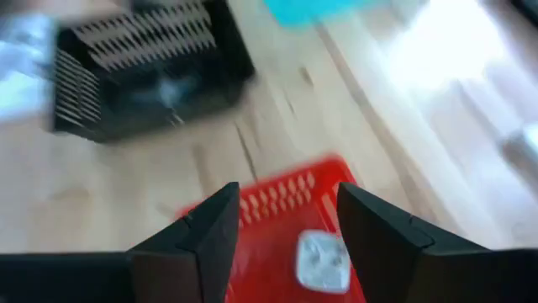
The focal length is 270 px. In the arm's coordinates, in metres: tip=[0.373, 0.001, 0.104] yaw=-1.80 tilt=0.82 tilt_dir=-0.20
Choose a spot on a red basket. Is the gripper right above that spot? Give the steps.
Red basket: at (288, 203)
Spot straight below the gripper: (286, 240)
Gap right in the image ≈ 0.002 m
Gap up in the image ≈ 0.025 m
Image right, in the arm's axes = (cos(yaw), sin(yaw)) = (cos(-1.80), sin(-1.80)) = (-0.227, -0.974)
Image up, in the arm's axes = (-sin(yaw), cos(yaw)) = (0.974, -0.227)
Move = gap right × image right + gap up × image up = 0.002 × (-0.227, -0.974) + 0.025 × (0.974, -0.227) = (0.024, -0.008) m
Target = tip + move = (0.373, 0.001) + (0.024, -0.008) = (0.397, -0.007) m
Length of the move = √(0.024² + (-0.008)²) = 0.025 m
Lined up (within 0.02 m)? 0.025 ≥ 0.02, so no
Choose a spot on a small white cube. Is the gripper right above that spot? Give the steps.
Small white cube: at (324, 262)
Spot straight below the gripper: (286, 240)
Gap right in the image ≈ 0.023 m
Gap up in the image ≈ -0.018 m
Image right, in the arm's axes = (cos(yaw), sin(yaw)) = (cos(-1.80), sin(-1.80)) = (-0.227, -0.974)
Image up, in the arm's axes = (-sin(yaw), cos(yaw)) = (0.974, -0.227)
Move = gap right × image right + gap up × image up = 0.023 × (-0.227, -0.974) + (-0.018) × (0.974, -0.227) = (-0.023, -0.018) m
Target = tip + move = (0.373, 0.001) + (-0.023, -0.018) = (0.350, -0.017) m
Length of the move = √((-0.023)² + (-0.018)²) = 0.029 m
Lined up (within 0.02 m)? 0.029 ≥ 0.02, so no
